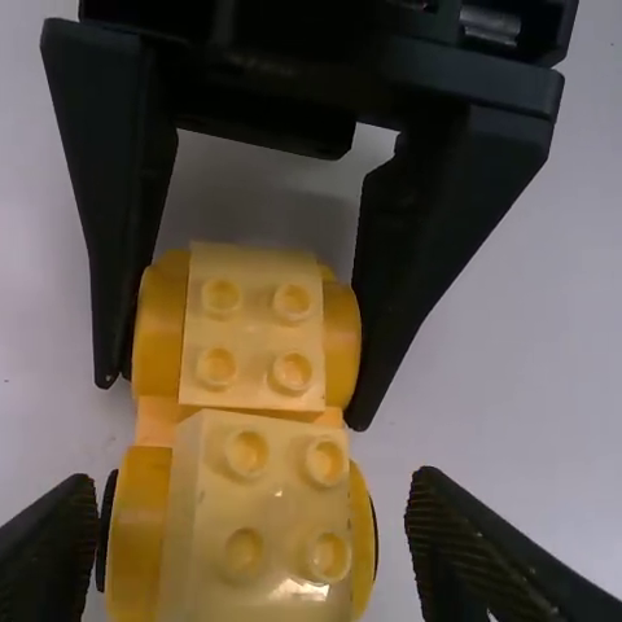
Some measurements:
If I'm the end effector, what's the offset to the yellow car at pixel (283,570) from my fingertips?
right 0.5 cm / down 0.9 cm / back 0.9 cm
